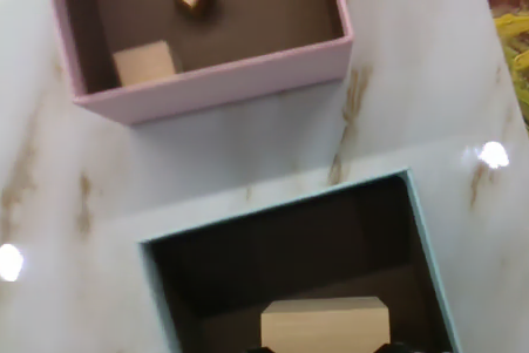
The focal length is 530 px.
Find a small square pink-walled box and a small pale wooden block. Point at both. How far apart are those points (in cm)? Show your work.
Small square pink-walled box: at (239, 65), depth ≈ 26.6 cm
Small pale wooden block: at (146, 63), depth ≈ 30.3 cm
Difference across the image ≈ 6.1 cm
Depth difference = 30.3 − 26.6 = 3.7 cm
Distance = √(difference across the image² + depth difference²) = √(6.1² + 3.7²) = 7.1 cm
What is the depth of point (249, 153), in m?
0.338
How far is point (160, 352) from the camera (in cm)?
33.6
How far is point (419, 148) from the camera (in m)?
0.341
